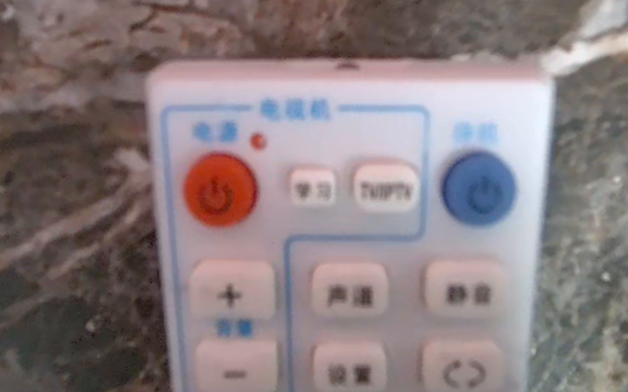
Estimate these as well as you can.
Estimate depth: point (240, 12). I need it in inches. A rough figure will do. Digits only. 3
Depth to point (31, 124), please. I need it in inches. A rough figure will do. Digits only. 3
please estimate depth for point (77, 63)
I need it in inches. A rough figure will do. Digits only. 3
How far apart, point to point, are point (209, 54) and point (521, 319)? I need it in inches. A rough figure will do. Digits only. 2
